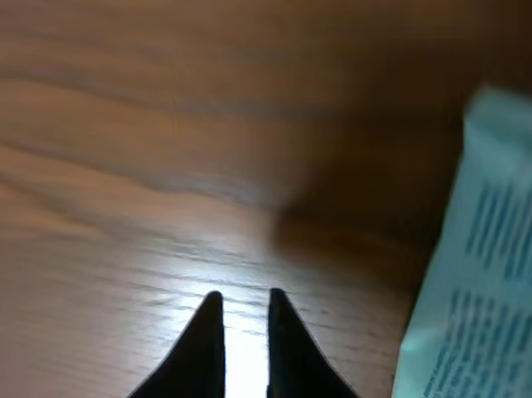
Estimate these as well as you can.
What is the two-direction offset between the gripper axis and the slim mint-green packet at pixel x=511, y=337?
7.6 centimetres right; 1.1 centimetres down
How far must the end effector move forward until its tips are level with the slim mint-green packet at pixel x=511, y=337?
0.7 centimetres
